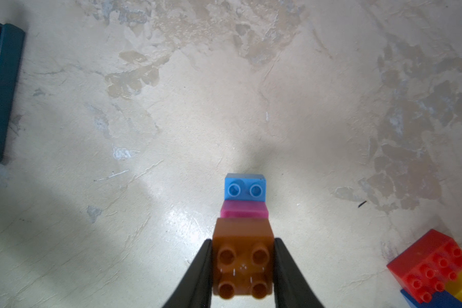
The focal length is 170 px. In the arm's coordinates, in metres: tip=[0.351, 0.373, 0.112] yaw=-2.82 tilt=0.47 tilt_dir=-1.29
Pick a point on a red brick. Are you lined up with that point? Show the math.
Red brick: pixel (426, 263)
Where the gripper would land: (244, 251)
Offset right in the image: about 0.187 m
Offset up in the image: about -0.053 m
Image right, in the arm's axes = (cos(yaw), sin(yaw)) = (cos(-2.82), sin(-2.82)) = (-0.949, -0.316)
Image up, in the arm's axes = (-sin(yaw), cos(yaw)) = (0.316, -0.949)
Move = offset right * image right + offset up * image up = 0.187 * (-0.949, -0.316) + (-0.053) * (0.316, -0.949) = (-0.194, -0.009) m
Target = tip + move = (0.351, 0.373) + (-0.194, -0.009) = (0.157, 0.364) m
Length of the move = sqrt((-0.194)^2 + (-0.009)^2) = 0.194 m
Lined up (within 0.02 m)? 0.194 >= 0.02, so no
